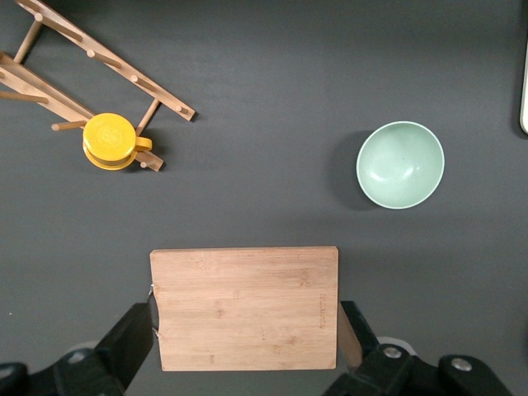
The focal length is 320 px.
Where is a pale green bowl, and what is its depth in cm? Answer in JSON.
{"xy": [400, 158], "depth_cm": 52.5}
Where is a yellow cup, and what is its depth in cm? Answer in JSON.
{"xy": [112, 144], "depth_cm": 43.5}
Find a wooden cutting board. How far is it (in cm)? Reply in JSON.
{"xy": [253, 308], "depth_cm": 57.7}
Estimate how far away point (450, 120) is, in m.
0.526
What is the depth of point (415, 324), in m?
0.594
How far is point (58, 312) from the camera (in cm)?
59.7
